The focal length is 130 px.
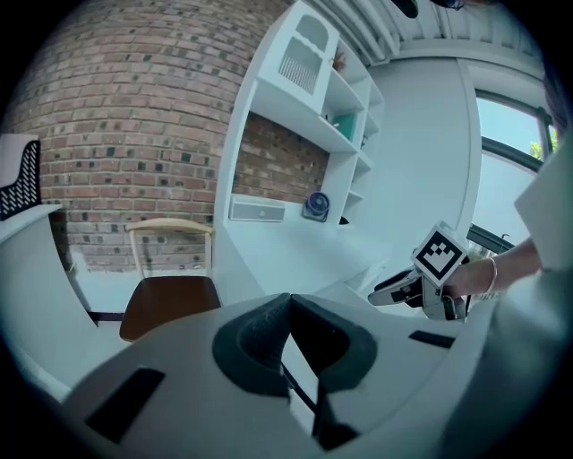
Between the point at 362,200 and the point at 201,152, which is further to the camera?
the point at 362,200

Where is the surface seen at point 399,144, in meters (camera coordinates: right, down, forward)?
(0.788, -0.579, 0.663)

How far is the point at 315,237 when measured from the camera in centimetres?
53.0

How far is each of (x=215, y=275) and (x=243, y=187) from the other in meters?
0.453

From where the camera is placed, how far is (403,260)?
718mm

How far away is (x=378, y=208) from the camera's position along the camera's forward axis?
0.821 meters

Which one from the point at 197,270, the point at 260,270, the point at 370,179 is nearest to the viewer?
the point at 260,270

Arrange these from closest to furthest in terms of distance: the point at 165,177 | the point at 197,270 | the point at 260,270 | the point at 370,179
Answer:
the point at 260,270, the point at 165,177, the point at 197,270, the point at 370,179

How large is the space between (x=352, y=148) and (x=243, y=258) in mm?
807

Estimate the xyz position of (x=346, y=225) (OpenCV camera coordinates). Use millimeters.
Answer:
(447, -28, 914)

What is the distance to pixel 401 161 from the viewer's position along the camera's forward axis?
67.8cm

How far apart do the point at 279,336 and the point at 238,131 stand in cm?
48.1

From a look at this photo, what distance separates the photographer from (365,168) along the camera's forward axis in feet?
2.773

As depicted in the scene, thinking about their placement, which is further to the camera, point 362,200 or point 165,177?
point 362,200

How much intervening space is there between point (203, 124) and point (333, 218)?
0.846 meters

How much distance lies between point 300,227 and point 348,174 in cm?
47.1

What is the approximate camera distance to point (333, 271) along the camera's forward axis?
0.313 meters

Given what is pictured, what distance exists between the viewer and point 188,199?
0.522 meters

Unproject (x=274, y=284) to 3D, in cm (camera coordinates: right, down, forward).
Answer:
(-1.7, 9.6, 22.3)

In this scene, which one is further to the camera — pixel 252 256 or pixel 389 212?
pixel 389 212

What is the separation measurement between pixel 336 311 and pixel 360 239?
0.732 metres

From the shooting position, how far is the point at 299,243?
42.8 cm

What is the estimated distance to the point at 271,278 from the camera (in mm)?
237
